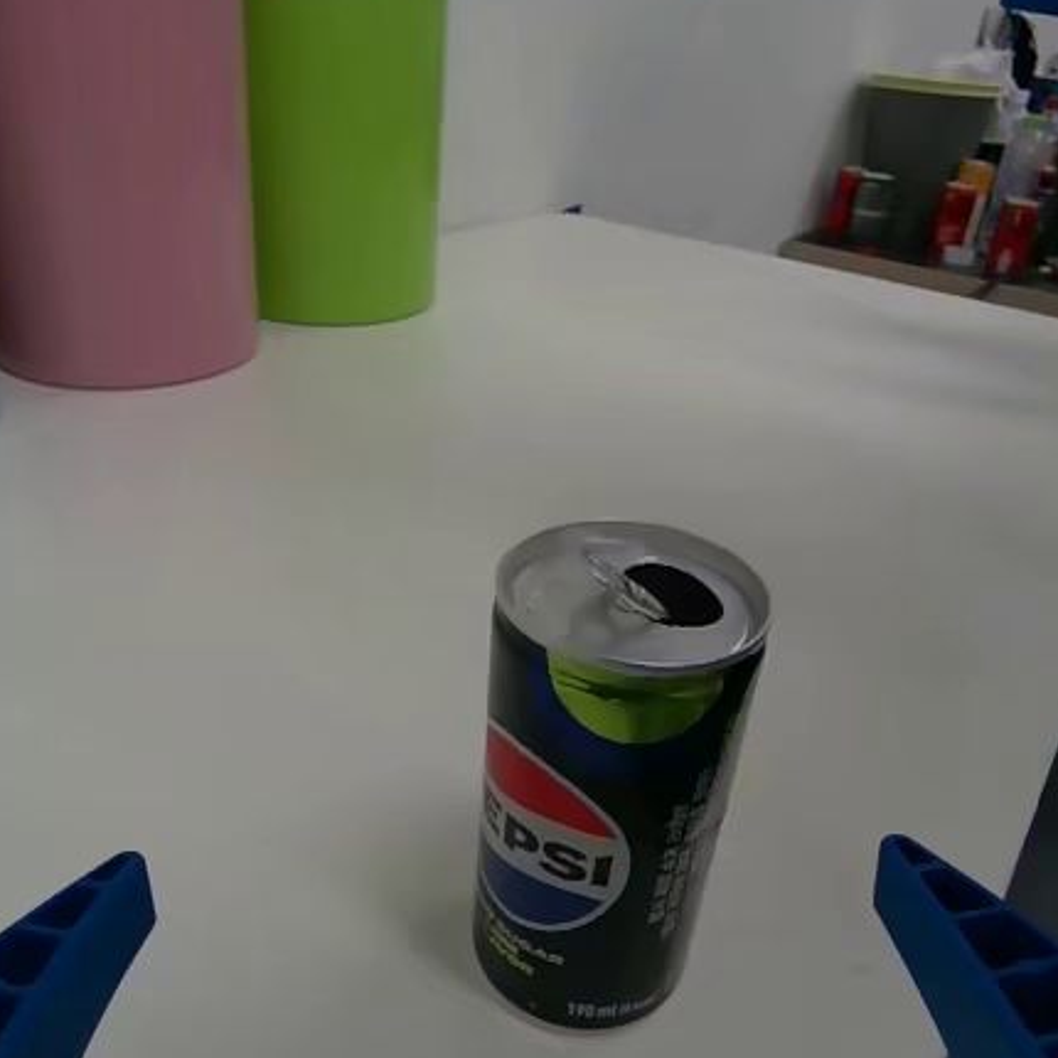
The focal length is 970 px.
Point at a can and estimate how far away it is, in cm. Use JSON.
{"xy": [618, 697], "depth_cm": 16.8}
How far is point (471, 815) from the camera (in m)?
0.271
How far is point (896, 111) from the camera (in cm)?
153.4
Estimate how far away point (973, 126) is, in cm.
151.6
